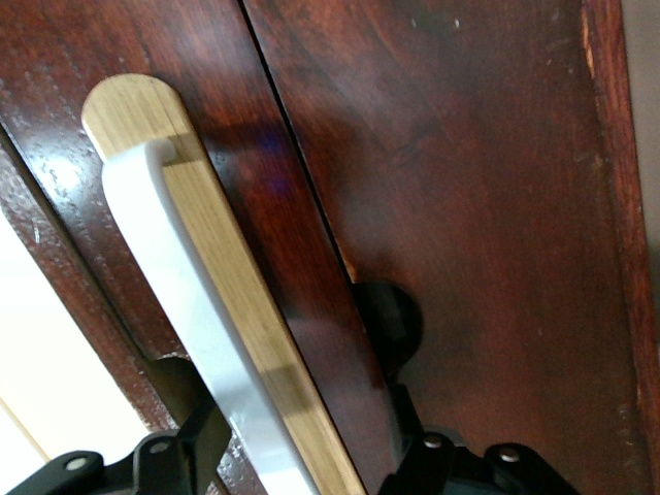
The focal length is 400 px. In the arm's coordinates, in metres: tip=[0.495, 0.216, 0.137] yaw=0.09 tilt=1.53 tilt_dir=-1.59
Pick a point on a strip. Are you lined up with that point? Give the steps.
Strip: pixel (232, 278)
Going straight down, the gripper lands at: (303, 381)
Error right in the image ≈ -0.050 m
Error up in the image ≈ 0.026 m
Image right, in the arm's axes = (cos(yaw), sin(yaw)) = (cos(0.09), sin(0.09)) = (0.996, 0.090)
Image up, in the arm's axes = (-sin(yaw), cos(yaw)) = (-0.090, 0.996)
Move = error right × image right + error up × image up = -0.050 × (0.996, 0.090) + 0.026 × (-0.090, 0.996) = (-0.052, 0.021) m
New position = tip + move = (0.495, 0.216) + (-0.052, 0.021) = (0.443, 0.237) m
Length of the move = √((-0.052)² + 0.021²) = 0.056 m
Lined up (within 0.02 m)? 0.056 ≥ 0.02, so no
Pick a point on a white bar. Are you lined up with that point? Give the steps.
White bar: pixel (176, 278)
Going straight down, the gripper lands at: (303, 381)
Error right in the image ≈ -0.055 m
Error up in the image ≈ 0.055 m
Image right, in the arm's axes = (cos(yaw), sin(yaw)) = (cos(0.09), sin(0.09)) = (0.996, 0.090)
Image up, in the arm's axes = (-sin(yaw), cos(yaw)) = (-0.090, 0.996)
Move = error right × image right + error up × image up = -0.055 × (0.996, 0.090) + 0.055 × (-0.090, 0.996) = (-0.060, 0.050) m
New position = tip + move = (0.495, 0.216) + (-0.060, 0.050) = (0.435, 0.266) m
Length of the move = √((-0.060)² + 0.050²) = 0.078 m
Lined up (within 0.02 m)? 0.078 ≥ 0.02, so no
